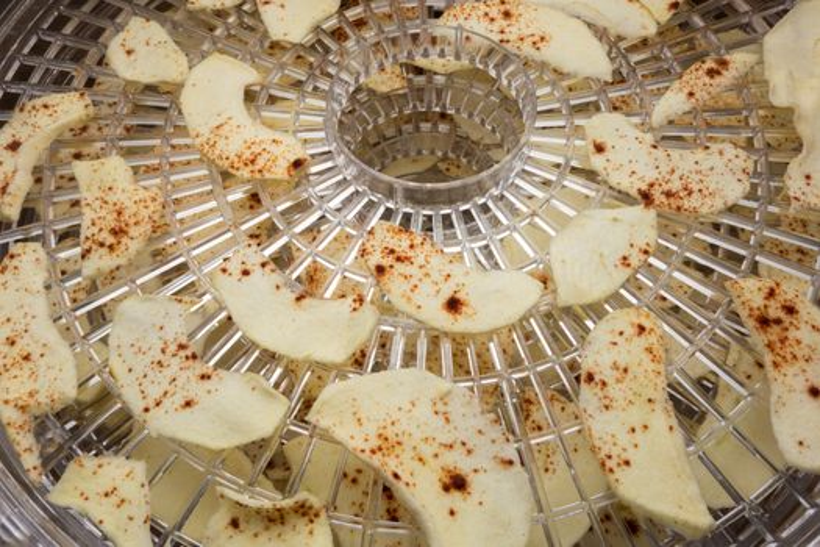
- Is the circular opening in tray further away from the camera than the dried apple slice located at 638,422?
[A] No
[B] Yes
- [B] Yes
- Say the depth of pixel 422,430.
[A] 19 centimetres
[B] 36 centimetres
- [B] 36 centimetres
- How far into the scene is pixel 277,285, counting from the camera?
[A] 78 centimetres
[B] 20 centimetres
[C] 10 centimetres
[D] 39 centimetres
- [D] 39 centimetres
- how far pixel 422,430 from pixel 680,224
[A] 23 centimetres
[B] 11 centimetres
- [B] 11 centimetres
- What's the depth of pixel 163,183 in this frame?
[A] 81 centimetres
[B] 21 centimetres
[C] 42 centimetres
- [C] 42 centimetres
